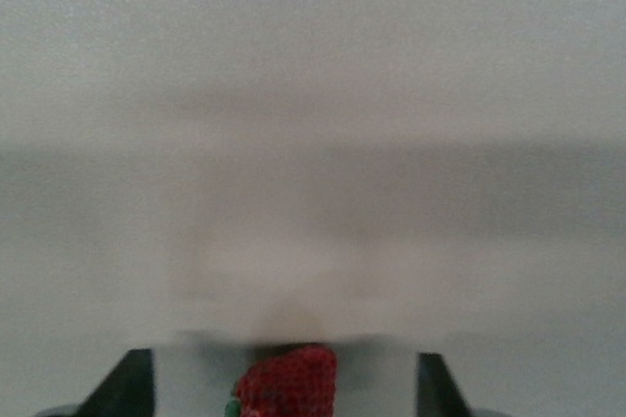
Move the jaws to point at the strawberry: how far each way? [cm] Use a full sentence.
Lining up the fingers on the strawberry means moving them 0.2 cm left and 0.6 cm down.
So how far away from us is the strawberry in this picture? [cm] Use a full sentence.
The camera sees the strawberry at a depth of 15.0 cm.
